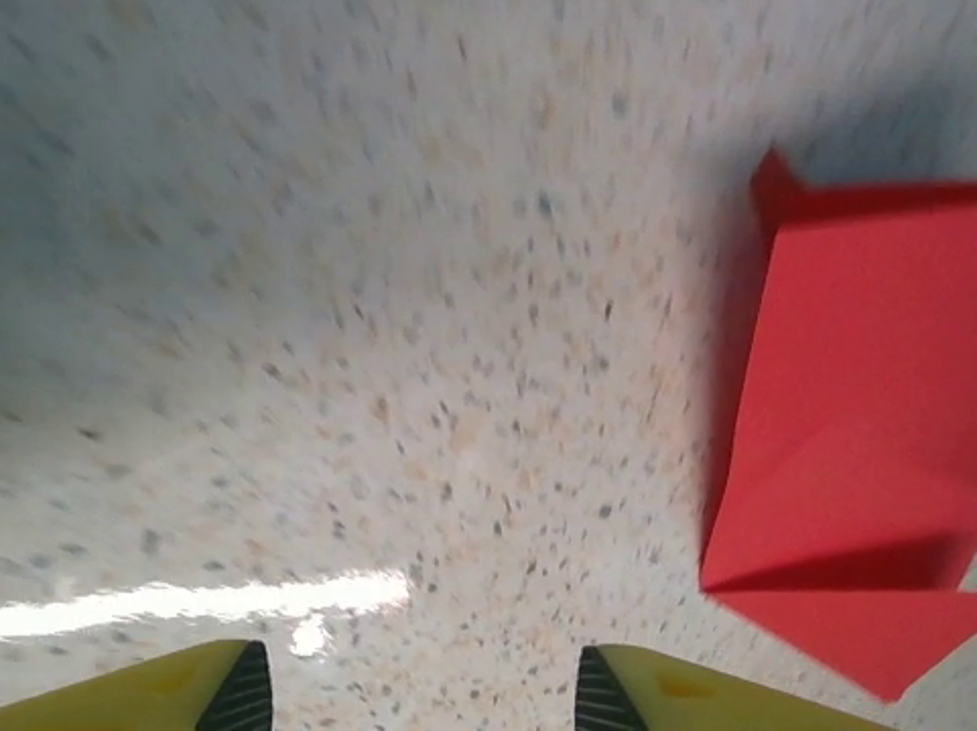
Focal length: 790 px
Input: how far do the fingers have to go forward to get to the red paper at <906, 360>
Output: 10.1 cm
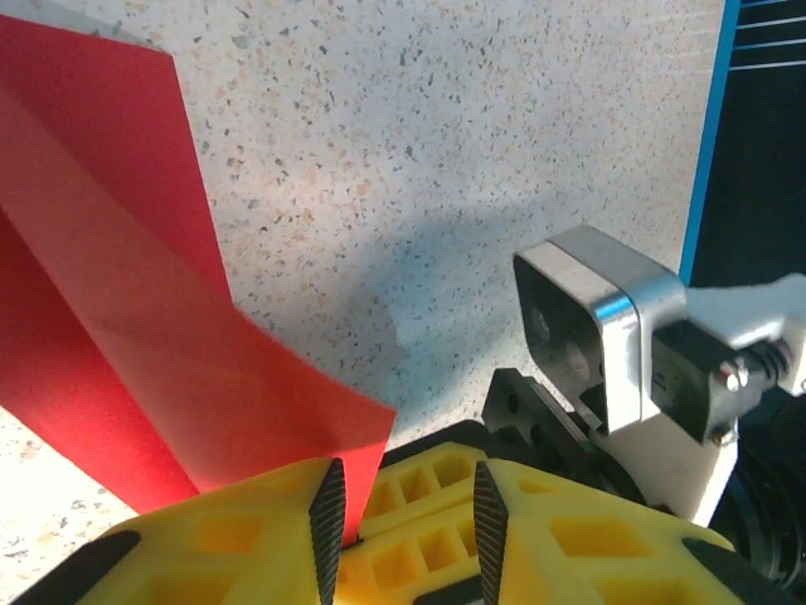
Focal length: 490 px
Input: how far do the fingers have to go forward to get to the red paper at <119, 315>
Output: 2.7 cm
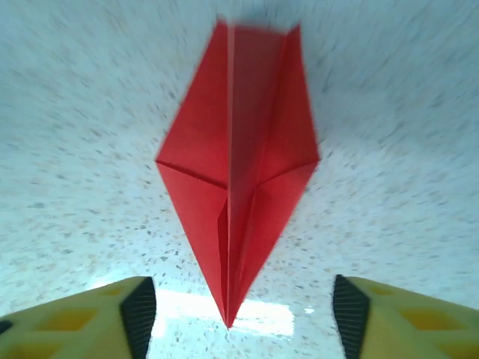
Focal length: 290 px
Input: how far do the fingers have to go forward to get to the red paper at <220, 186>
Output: 10.5 cm
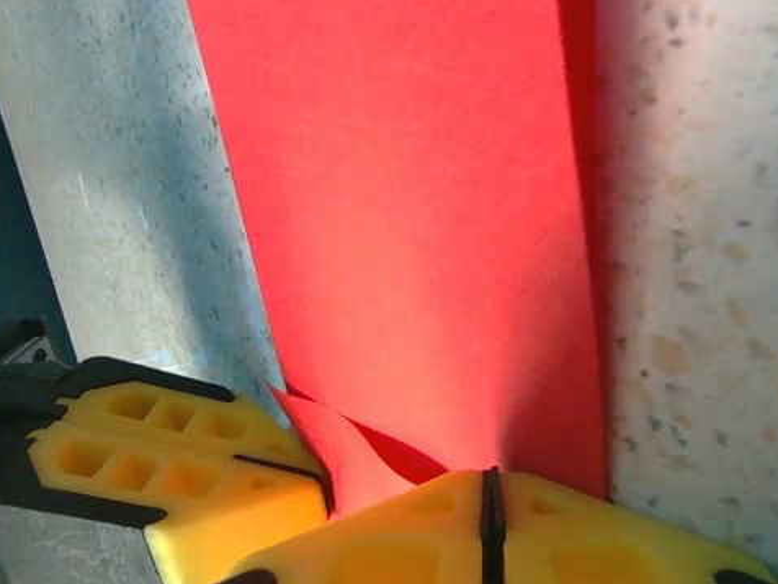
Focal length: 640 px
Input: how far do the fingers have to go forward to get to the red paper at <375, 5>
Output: 2.3 cm
